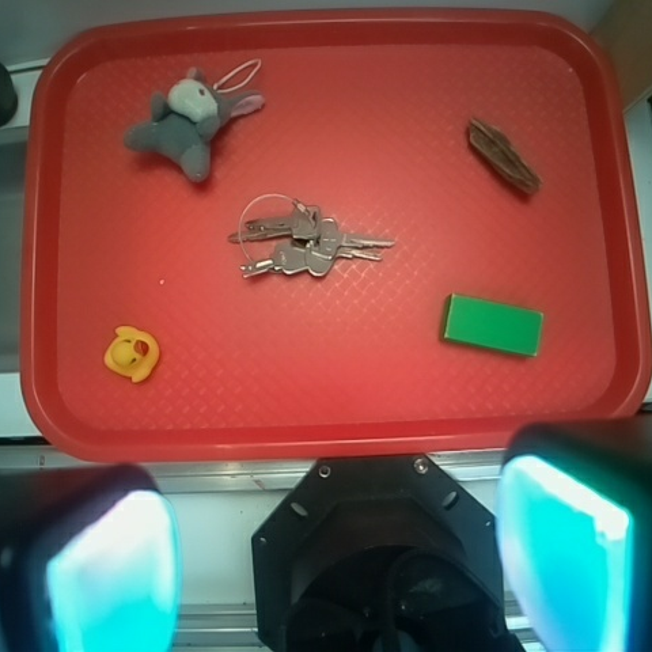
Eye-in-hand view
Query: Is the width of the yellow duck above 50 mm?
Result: No
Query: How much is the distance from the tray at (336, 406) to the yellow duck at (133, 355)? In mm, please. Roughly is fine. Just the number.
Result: 133
